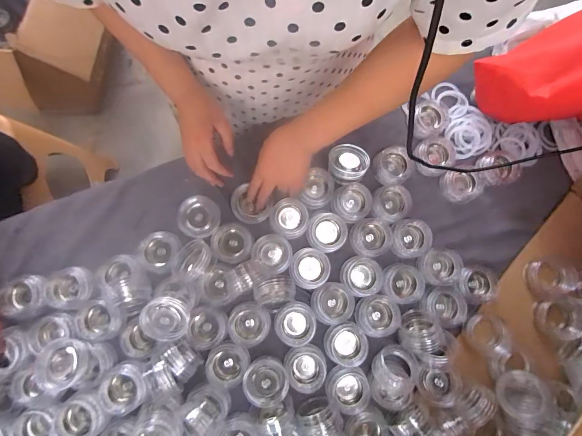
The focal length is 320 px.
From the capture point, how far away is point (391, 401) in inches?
18.85

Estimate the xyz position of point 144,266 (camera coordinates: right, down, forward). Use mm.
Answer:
(-223, 74, 486)

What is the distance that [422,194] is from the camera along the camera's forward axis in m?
0.557

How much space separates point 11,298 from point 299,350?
437mm

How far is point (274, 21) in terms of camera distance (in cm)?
24.5

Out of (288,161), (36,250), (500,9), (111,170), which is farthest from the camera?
(111,170)

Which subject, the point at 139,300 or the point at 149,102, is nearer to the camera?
the point at 139,300

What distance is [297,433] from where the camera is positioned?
45.2 centimetres

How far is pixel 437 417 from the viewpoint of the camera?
18.10 inches

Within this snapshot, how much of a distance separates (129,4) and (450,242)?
0.541 m

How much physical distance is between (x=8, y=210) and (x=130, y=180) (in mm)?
369

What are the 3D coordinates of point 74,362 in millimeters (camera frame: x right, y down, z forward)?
(-295, 197, 434)

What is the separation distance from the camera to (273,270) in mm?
496

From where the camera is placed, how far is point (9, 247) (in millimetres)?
494

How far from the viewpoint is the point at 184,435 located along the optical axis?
0.446m

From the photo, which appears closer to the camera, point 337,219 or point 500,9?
point 500,9

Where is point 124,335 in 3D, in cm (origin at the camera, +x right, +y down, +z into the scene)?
(-24.1, 17.0, 46.2)

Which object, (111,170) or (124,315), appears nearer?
(124,315)

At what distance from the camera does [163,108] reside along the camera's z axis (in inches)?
47.18

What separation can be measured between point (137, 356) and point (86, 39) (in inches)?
39.86

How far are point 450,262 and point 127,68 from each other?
133.0 centimetres

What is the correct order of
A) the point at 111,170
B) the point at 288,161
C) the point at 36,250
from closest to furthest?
the point at 288,161 < the point at 36,250 < the point at 111,170

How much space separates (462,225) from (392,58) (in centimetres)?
34.1
